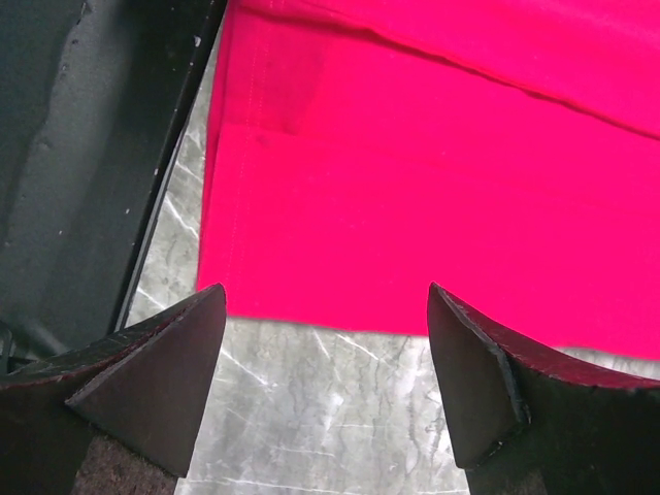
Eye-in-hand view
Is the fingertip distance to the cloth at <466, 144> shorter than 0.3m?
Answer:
Yes.
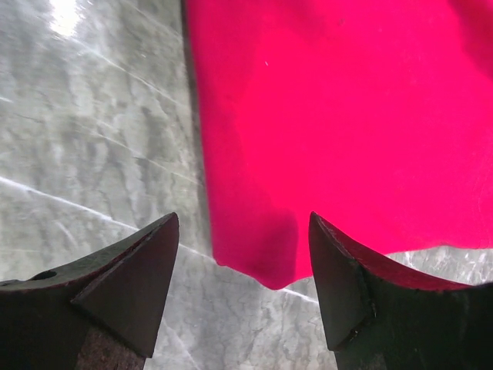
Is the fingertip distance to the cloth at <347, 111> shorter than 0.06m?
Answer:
No.
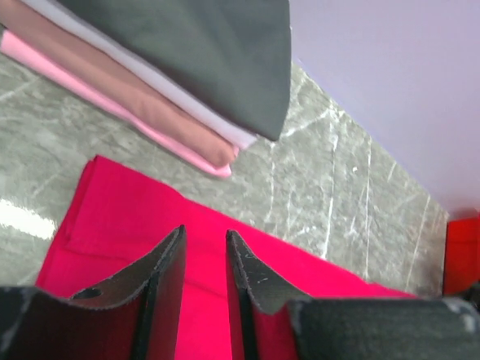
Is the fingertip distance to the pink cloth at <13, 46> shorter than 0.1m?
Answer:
No.
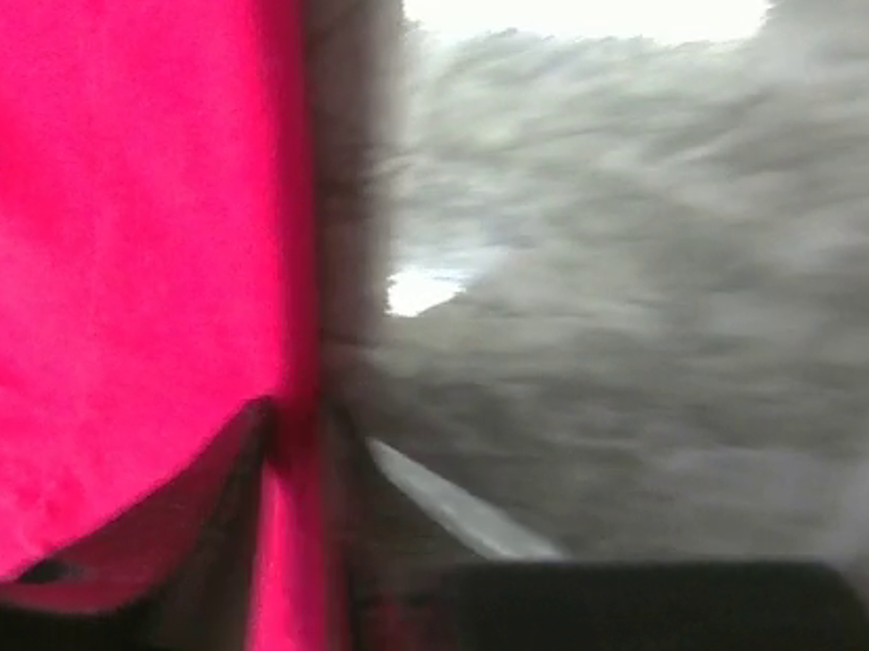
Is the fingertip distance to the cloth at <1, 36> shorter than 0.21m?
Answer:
Yes.
